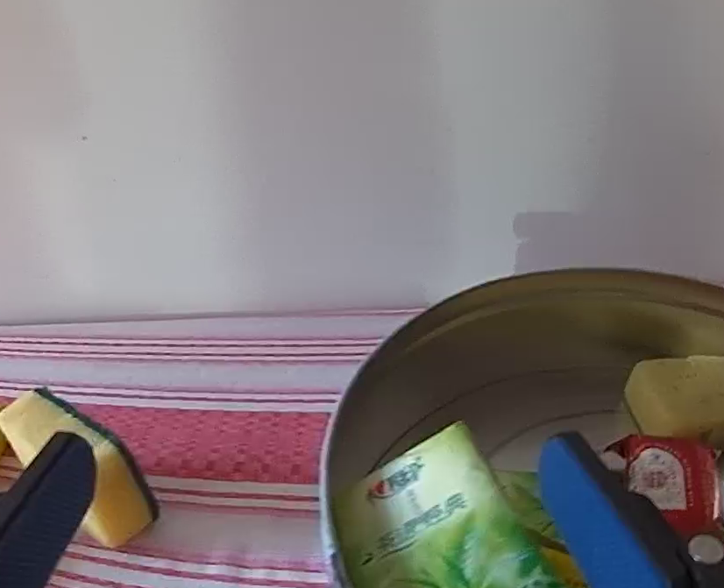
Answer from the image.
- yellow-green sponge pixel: column 119, row 497
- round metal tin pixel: column 594, row 299
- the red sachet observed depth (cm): 18.3
